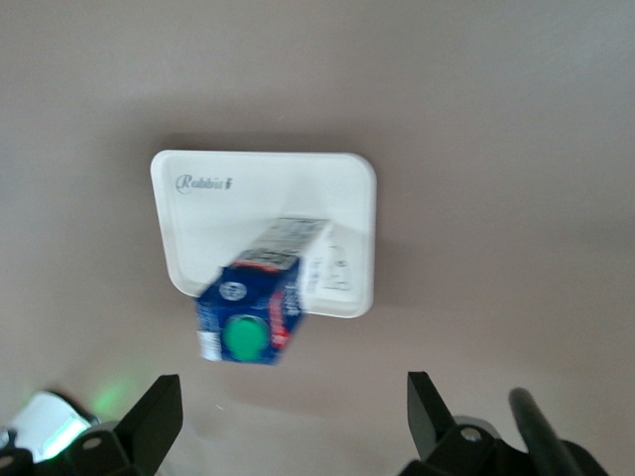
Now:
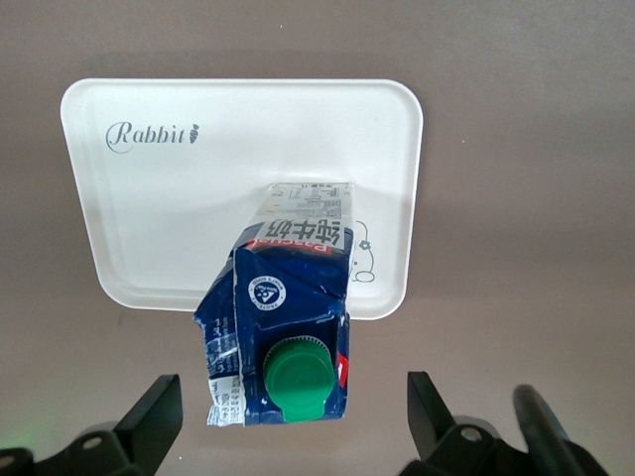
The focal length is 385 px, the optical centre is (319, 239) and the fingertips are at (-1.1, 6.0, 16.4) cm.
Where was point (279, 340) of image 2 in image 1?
[236, 317]
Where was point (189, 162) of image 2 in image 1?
[225, 201]
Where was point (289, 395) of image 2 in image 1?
[238, 345]
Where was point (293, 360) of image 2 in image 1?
[240, 327]
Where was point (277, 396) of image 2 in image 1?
[232, 345]
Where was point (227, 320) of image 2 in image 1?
[211, 304]
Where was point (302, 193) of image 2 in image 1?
[291, 227]
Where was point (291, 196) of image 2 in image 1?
[282, 229]
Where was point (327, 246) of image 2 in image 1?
[275, 268]
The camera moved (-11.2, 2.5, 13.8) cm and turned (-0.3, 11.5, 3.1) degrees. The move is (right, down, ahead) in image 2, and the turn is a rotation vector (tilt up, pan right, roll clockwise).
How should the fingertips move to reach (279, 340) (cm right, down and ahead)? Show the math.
Match in image 1: (236, 317)
Lens distortion: small
Without the rotation = (236, 317) rotated by (0.3, -11.5, -3.1) degrees = (155, 327)
Parallax in x = 155 − 279 = -124 px
Pixels from centre = 155 − 319 = -164 px
Depth = (focal length × move right − pixels from centre × move ahead) ÷ parallax = (385 × (-11.2) − (-164) × 13.8) ÷ (-124) = (-4312 − (-2263.2)) ÷ (-124) = -2048.8 ÷ (-124) = 16.5 cm
Right of the camera = (x − centre x) × depth ÷ focal length = (279 − 319) × 16.5 ÷ 385 = -1.7 cm
Down from the camera = (y − centre y) × depth ÷ focal length = (340 − 239) × 16.5 ÷ 385 = 4.3 cm
From the fingertips = (right, down, depth) − fingertips = (-1.7, 4.3, 16.5) − (-1.1, 6.0, 16.4) = (-0.6, -1.7, 0.1) cm
Would closing now pinch that exact spot? maybe
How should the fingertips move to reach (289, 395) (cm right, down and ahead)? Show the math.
Match in image 1: (238, 345)
Lens distortion: small
Without the rotation = (238, 345) rotated by (0.3, -11.5, -3.1) degrees = (159, 356)
Parallax in x = 159 − 289 = -130 px
Pixels from centre = 159 − 319 = -160 px
Depth = (focal length × move right − pixels from centre × move ahead) ÷ parallax = (385 × (-11.2) − (-160) × 13.8) ÷ (-130) = (-4312 − (-2208)) ÷ (-130) = -2104 ÷ (-130) = 16.2 cm
Right of the camera = (x − centre x) × depth ÷ focal length = (289 − 319) × 16.2 ÷ 385 = -1.3 cm
Down from the camera = (y − centre y) × depth ÷ focal length = (395 − 239) × 16.2 ÷ 385 = 6.6 cm
From the fingertips = (right, down, depth) − fingertips = (-1.3, 6.6, 16.2) − (-1.1, 6.0, 16.4) = (-0.2, 0.6, -0.2) cm
Would closing now pinch that exact spot? yes
